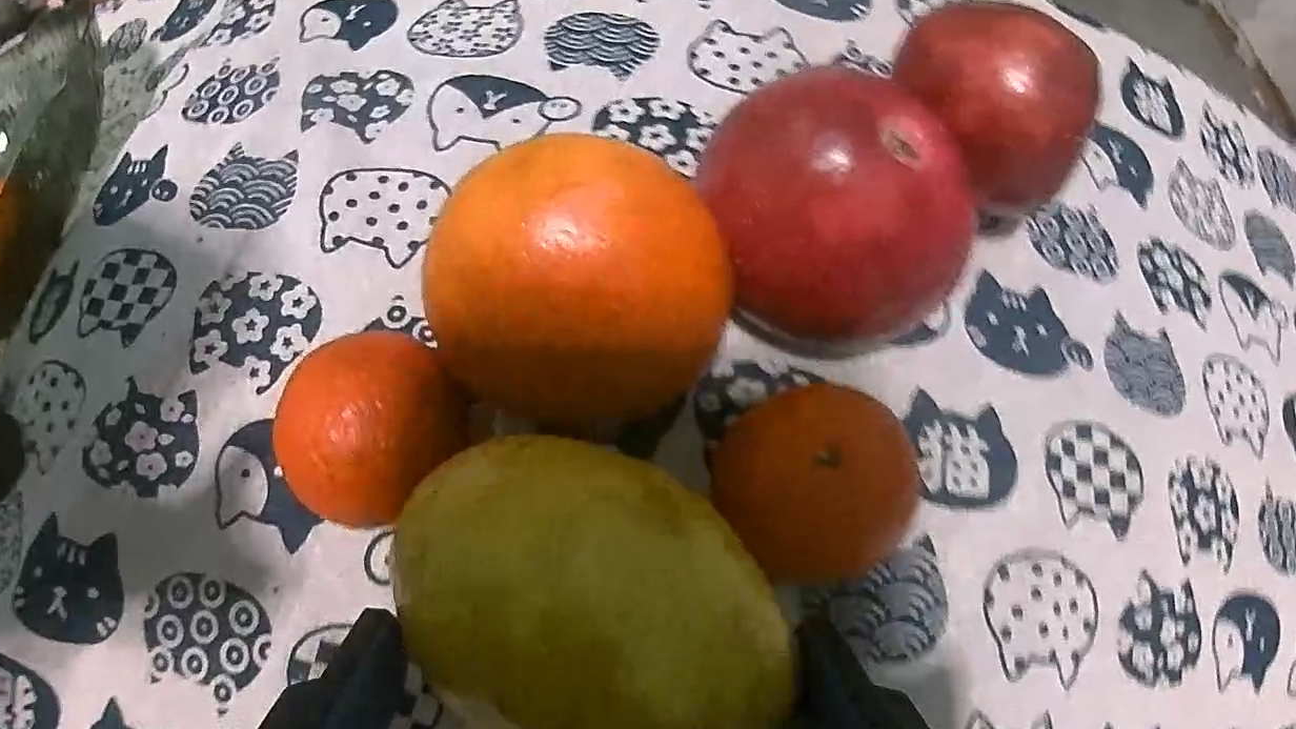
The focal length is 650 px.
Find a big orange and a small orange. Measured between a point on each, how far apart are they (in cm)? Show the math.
Big orange: pixel (579, 283), depth ≈ 11.3 cm
Small orange: pixel (812, 473), depth ≈ 11.7 cm
Difference in the image plane ≈ 5.5 cm
Depth difference = 11.7 − 11.3 = 0.4 cm
Total distance = √(difference in the image plane² + depth difference²) = √(5.5² + 0.4²) = 5.5 cm
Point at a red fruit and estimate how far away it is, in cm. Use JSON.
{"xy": [835, 193], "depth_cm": 11.6}
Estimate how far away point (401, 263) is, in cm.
17.5
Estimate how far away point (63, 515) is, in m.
0.139
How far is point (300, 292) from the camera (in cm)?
17.0
